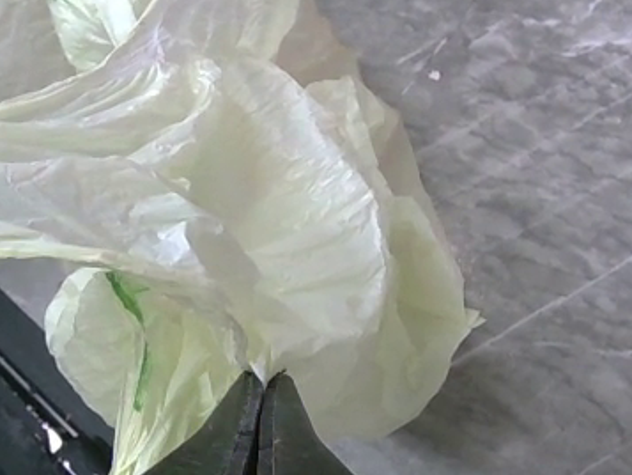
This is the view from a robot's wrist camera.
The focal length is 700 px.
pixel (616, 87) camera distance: 37.1 centimetres
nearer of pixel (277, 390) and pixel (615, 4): pixel (277, 390)
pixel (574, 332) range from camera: 34.4 centimetres
